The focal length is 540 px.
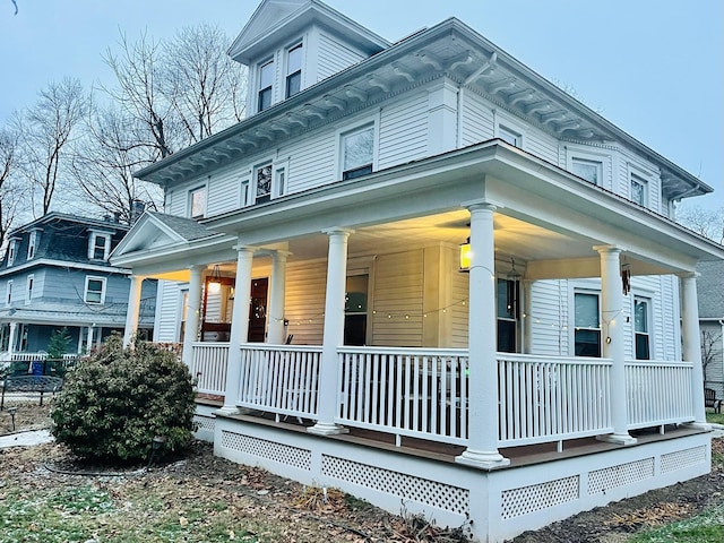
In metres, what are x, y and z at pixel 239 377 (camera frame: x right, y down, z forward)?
(-1.85, 1.59, 8.19)

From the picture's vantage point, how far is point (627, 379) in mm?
7371

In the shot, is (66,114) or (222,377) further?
(66,114)

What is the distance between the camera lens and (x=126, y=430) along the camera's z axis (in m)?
7.42

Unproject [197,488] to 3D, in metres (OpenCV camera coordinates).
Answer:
(-1.97, 2.59, 6.51)

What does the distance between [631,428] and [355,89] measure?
671 cm

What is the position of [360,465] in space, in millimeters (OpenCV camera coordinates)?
(-19, 2170, 6078)

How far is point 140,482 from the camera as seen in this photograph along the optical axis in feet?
22.2

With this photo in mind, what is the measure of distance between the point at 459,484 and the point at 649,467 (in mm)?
3583

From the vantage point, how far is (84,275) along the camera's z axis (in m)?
25.1

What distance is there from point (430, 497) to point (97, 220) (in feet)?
79.9

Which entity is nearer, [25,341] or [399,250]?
[399,250]

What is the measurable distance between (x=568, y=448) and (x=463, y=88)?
5.54 m

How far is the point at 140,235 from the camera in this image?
12438 millimetres

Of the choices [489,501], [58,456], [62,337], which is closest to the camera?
[489,501]

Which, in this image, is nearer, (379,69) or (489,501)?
(489,501)

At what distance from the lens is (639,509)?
6.30 metres

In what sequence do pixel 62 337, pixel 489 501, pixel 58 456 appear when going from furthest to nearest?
pixel 62 337 → pixel 58 456 → pixel 489 501

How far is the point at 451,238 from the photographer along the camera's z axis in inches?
329

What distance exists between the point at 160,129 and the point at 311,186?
1659 cm

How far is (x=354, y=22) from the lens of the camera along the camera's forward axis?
39.2 feet

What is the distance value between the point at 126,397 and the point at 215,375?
1854mm

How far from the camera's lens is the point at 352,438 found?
248 inches
